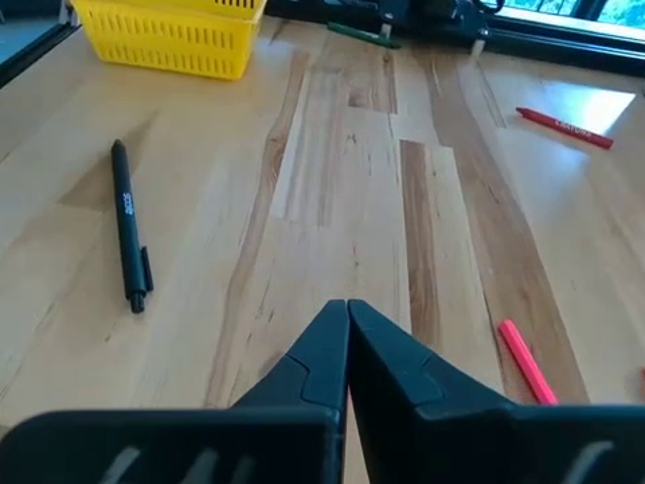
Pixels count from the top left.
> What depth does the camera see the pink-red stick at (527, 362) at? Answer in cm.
22.0
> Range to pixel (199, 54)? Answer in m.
0.361
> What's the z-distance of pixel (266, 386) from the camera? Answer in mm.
64
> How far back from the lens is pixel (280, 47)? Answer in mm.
445
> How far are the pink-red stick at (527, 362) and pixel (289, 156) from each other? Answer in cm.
20.2
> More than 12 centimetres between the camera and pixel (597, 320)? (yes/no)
Yes
